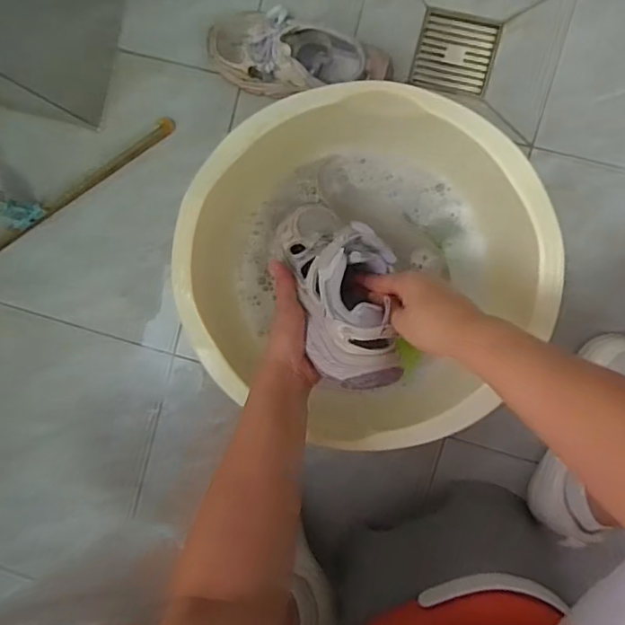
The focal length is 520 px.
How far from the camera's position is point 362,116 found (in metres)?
0.648

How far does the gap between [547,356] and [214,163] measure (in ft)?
1.265

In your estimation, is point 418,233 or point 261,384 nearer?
point 261,384

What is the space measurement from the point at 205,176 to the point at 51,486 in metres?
0.602

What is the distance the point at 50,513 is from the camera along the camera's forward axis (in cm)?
85.0

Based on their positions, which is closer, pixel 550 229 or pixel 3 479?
pixel 550 229

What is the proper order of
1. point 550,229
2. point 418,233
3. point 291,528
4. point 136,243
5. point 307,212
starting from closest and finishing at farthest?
point 291,528, point 550,229, point 307,212, point 418,233, point 136,243

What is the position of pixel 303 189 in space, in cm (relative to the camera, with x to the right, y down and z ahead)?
(-1.2, -15.9, 67.1)

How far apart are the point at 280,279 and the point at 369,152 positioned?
224mm

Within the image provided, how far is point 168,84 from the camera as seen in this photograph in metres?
0.738

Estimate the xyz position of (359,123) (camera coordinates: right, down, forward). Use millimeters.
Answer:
(59, -236, 651)

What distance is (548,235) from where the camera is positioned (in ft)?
1.699

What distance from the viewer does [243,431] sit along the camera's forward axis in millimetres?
485

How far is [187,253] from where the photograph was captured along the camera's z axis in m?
0.572

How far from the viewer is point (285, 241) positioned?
591mm

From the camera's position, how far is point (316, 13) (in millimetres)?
705

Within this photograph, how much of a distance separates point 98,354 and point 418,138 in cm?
55.8

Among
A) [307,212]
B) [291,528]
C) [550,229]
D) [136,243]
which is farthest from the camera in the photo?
[136,243]

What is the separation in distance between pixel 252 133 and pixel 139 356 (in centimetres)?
40.1

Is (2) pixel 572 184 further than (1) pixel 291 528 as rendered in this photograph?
Yes

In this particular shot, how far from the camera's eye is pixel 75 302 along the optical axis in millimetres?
859

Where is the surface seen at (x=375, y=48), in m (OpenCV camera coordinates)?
(0.085, -0.355, 0.701)

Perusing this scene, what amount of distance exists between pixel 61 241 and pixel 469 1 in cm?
67.8
